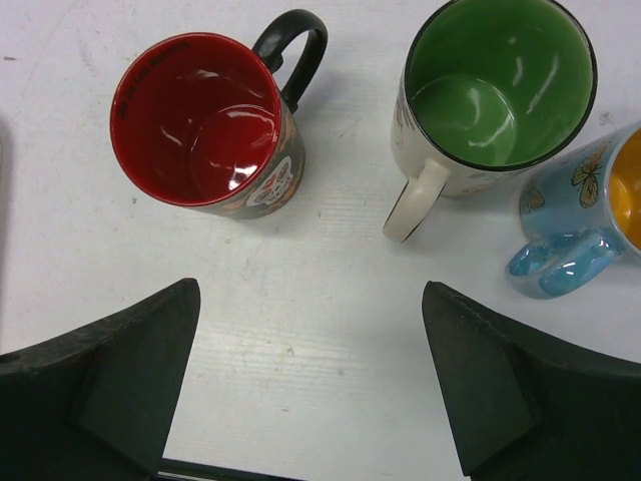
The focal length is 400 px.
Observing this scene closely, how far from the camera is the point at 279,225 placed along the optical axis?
0.33m

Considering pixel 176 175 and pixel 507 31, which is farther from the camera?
pixel 176 175

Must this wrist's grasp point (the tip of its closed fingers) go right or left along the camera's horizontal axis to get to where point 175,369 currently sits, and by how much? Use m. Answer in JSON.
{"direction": "left", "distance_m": 0.042}

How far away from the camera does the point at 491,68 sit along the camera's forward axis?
276mm

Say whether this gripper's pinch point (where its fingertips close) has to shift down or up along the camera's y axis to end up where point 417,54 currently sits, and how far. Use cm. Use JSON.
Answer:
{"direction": "up", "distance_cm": 12.6}

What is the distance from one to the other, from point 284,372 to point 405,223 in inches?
6.71

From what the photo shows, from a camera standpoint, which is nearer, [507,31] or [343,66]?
[507,31]

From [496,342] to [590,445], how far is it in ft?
0.10

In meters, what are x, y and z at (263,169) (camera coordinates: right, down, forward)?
(-0.031, -0.039, 0.223)

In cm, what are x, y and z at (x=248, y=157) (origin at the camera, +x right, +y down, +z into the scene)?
(-5.7, -6.7, 32.5)

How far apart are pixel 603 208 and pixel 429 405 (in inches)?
7.74

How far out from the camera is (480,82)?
0.30 m

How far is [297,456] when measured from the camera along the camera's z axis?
325 mm

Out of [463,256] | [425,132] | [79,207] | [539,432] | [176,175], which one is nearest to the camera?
[539,432]

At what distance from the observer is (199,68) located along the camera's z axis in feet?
0.84

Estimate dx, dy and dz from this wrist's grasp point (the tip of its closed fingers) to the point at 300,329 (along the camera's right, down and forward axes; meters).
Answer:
(-0.012, 0.056, 0.178)

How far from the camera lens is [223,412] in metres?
0.33

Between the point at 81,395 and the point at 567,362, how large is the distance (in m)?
0.09

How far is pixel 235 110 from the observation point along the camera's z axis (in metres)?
0.32

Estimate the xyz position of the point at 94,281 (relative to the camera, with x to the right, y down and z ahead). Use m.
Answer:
(-0.199, 0.037, 0.348)

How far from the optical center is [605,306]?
302 mm

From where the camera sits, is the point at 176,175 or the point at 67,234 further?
the point at 67,234

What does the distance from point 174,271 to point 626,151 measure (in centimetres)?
34.7

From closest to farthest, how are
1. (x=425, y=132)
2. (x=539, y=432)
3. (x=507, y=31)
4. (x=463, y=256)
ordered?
(x=539, y=432), (x=425, y=132), (x=507, y=31), (x=463, y=256)

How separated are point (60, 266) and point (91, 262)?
3.1 centimetres

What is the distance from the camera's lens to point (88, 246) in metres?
0.35

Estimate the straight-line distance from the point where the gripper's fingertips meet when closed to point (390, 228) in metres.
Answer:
0.11
